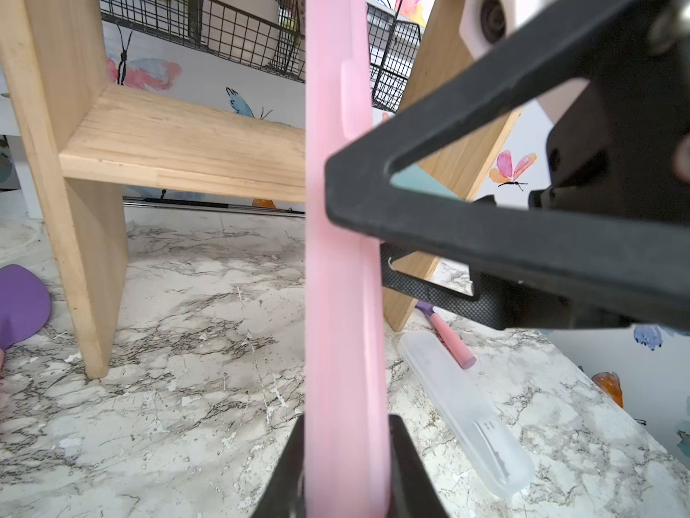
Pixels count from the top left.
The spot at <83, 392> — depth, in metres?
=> About 0.273 m.
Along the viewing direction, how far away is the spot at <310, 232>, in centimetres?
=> About 6.6 cm.
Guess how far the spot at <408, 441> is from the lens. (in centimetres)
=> About 7.9 cm.
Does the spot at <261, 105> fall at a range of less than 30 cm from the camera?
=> No.
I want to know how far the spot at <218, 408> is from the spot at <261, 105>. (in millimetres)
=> About 498 mm.
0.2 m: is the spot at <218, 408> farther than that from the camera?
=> Yes.
